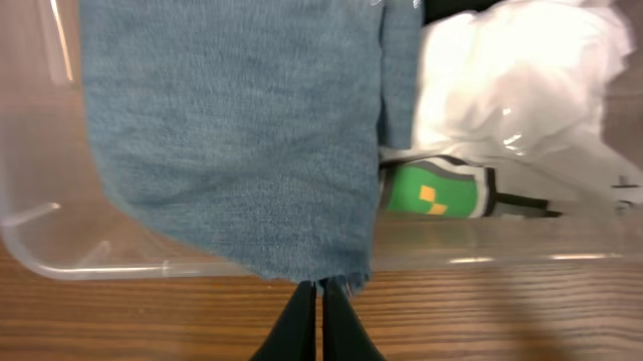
Input: Depth reading at the spot at x=308, y=162? A rough figure will do. Write numbers in words.
Output: Sixteen centimetres.
Input: I want to know how far the spot at x=365, y=100 is from the spot at x=325, y=188. A rough figure will do. Write numbers in words.
Output: Five centimetres.
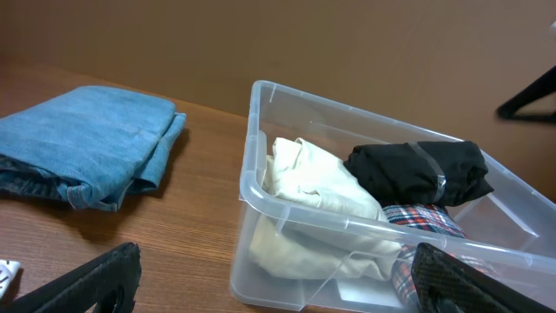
Input: Depth reading at the spot at x=340, y=176? A rough figure will do. Write numbers in words.
Output: Thirty-five centimetres.
Input: I want to know how far the spot at x=448, y=41 is from the spot at x=42, y=257. A rough figure will do. Write numbers in words.
Output: Sixty-nine centimetres.
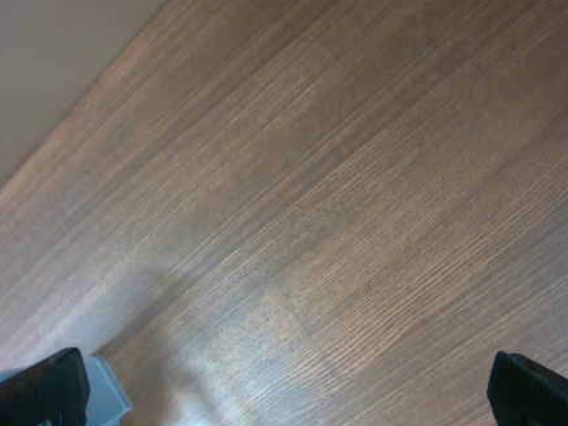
Input: Depth reading at the spot at x=344, y=332? A rough figure will do. Write numbers in words.
Output: Thirty-four centimetres.
Input: I want to know how far the spot at x=344, y=332 is from the spot at x=245, y=124. A rough figure will do. Write numbers in words.
Output: Twenty centimetres.
